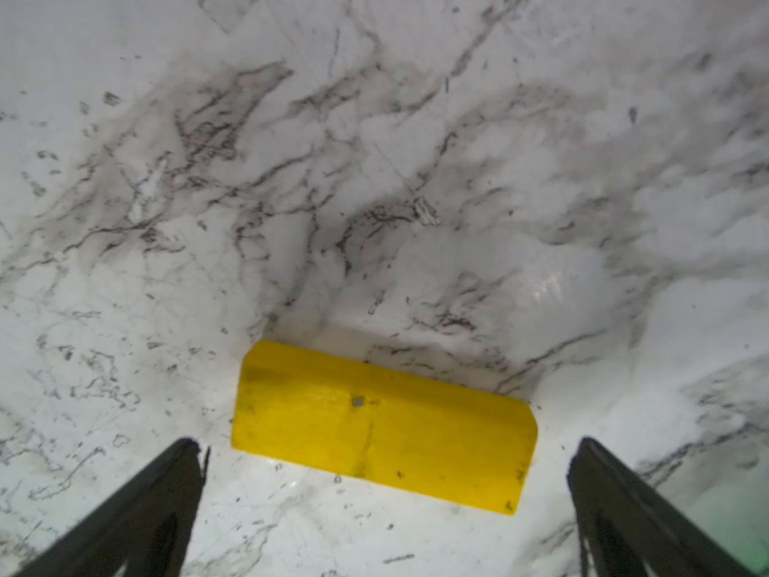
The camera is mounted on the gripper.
Input: How far must the jaws travel forward to reach the level of the yellow bar located at (x=397, y=429)? Answer in mm. Reply in plain English.
Output: 18 mm forward.
